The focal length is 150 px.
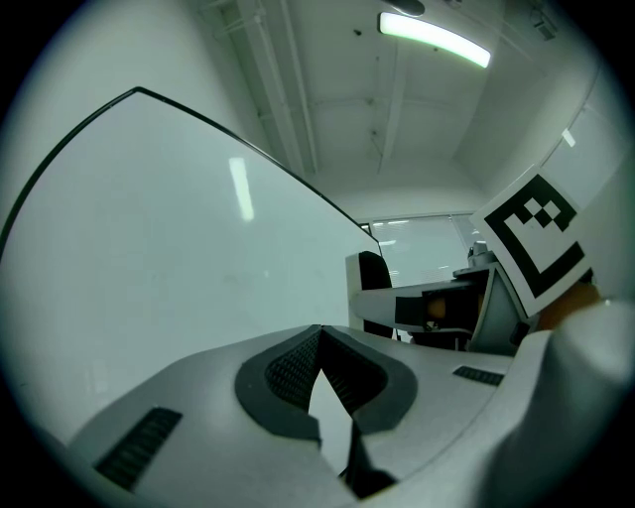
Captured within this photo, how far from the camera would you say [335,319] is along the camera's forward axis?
0.363 metres

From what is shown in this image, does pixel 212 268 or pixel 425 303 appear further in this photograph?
pixel 212 268

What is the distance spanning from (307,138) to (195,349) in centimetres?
245.0

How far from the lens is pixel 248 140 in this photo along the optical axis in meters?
1.260

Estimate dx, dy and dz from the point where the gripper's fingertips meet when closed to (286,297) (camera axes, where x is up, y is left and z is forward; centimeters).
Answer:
(-3.2, 7.0, 16.6)

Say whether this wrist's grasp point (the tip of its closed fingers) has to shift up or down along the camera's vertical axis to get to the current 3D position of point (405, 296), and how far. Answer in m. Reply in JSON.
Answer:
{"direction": "up", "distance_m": 0.023}

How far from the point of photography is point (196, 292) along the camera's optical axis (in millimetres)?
164

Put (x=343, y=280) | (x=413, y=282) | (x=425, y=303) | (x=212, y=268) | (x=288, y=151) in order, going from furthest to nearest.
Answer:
(x=288, y=151) → (x=413, y=282) → (x=343, y=280) → (x=212, y=268) → (x=425, y=303)

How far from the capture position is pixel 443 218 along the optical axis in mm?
1802

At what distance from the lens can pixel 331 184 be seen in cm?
225.9

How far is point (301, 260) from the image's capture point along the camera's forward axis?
0.342 meters

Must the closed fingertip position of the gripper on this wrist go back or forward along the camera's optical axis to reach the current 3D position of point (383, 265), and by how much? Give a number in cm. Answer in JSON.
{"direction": "forward", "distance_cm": 5.1}

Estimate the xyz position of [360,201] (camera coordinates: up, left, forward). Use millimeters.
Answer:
(738, -610, 2072)

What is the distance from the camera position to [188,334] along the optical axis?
0.136 meters

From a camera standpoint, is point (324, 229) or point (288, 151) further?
point (288, 151)

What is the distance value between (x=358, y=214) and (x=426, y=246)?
3.306 ft

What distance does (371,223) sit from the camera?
6.267 ft

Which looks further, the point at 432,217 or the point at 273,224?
the point at 432,217

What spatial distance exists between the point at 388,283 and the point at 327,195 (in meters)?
2.223

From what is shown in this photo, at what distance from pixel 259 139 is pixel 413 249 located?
7.839ft

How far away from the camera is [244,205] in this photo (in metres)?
0.267

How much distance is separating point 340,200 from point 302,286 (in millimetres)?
2029

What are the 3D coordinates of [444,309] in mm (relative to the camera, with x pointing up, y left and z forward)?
(-36, -79, 75)

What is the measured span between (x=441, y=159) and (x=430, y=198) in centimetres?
121.1

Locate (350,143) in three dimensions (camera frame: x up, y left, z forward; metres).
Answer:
(1.754, -0.513, 2.064)

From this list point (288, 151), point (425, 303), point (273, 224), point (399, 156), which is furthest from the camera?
point (399, 156)

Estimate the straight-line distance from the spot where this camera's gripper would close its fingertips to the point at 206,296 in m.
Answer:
0.172
